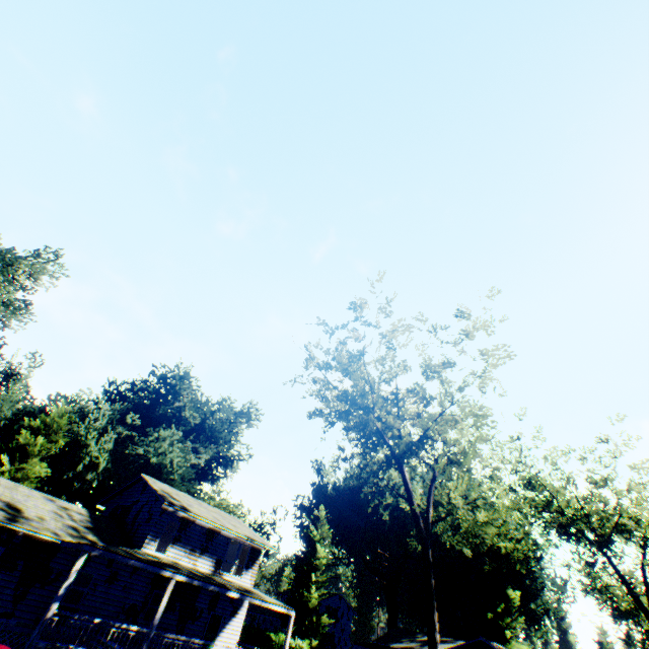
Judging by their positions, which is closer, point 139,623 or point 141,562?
point 141,562

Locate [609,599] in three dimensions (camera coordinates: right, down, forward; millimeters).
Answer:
(39971, 38551, 45438)

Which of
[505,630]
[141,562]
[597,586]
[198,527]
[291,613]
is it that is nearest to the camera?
[141,562]

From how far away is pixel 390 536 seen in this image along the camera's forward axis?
193 feet

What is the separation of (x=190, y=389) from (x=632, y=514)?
178 feet

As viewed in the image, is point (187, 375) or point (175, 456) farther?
point (187, 375)

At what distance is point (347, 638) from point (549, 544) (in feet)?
140

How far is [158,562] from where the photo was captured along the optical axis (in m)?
18.7

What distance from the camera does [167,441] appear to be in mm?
35750

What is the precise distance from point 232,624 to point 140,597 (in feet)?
25.8

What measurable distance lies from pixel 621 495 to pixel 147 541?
1777 inches

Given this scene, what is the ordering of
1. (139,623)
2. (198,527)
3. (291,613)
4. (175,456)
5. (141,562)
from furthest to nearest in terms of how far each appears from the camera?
(175,456) > (198,527) > (291,613) > (139,623) > (141,562)

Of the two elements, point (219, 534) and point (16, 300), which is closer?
point (219, 534)

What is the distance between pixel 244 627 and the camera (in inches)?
1716

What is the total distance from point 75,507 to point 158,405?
22.6m

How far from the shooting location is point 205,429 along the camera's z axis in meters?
45.1

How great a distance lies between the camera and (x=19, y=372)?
79.8 meters

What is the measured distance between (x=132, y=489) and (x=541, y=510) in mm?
48582

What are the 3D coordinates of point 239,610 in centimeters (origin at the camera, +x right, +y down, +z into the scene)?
(-647, 2189, 2480)

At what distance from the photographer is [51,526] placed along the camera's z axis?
1825 centimetres

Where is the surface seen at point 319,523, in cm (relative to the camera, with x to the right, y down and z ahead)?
(-74, 3226, 5253)

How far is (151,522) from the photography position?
74.0 ft

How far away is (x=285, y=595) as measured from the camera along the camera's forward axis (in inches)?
2463
